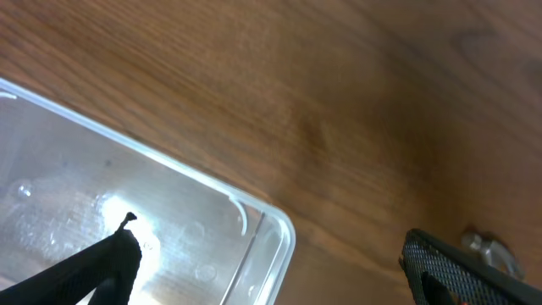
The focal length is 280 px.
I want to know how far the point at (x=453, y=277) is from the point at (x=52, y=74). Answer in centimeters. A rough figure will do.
32 cm
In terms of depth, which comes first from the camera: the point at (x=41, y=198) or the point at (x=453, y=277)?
the point at (x=453, y=277)
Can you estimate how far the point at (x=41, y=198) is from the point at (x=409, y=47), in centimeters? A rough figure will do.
38 cm
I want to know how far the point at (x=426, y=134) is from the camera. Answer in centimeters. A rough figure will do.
28 cm
